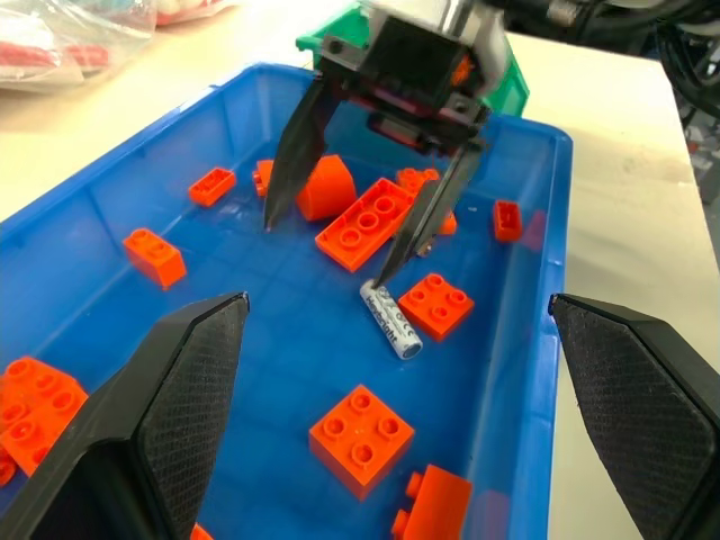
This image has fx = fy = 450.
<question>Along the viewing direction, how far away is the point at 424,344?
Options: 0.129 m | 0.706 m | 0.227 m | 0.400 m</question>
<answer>0.227 m</answer>
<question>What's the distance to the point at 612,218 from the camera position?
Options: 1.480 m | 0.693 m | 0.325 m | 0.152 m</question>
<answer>0.325 m</answer>
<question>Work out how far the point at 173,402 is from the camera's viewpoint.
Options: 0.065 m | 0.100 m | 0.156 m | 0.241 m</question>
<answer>0.065 m</answer>
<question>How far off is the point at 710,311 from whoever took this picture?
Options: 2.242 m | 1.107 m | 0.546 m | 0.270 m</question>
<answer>0.270 m</answer>
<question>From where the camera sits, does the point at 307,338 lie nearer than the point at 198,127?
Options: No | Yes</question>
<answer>Yes</answer>
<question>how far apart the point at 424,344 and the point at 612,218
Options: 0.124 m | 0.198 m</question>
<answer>0.198 m</answer>
